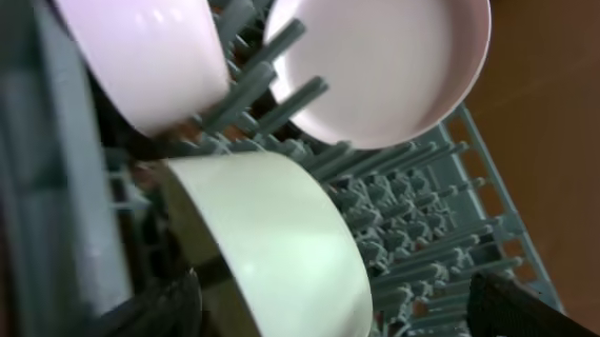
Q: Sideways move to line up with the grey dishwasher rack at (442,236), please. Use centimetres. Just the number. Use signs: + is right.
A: 14.1
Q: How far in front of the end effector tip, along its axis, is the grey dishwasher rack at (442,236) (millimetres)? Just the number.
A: 298
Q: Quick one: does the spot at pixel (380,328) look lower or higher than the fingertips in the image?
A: lower
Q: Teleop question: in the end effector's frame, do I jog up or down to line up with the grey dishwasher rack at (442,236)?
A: down
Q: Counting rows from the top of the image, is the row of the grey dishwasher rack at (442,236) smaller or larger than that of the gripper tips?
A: smaller
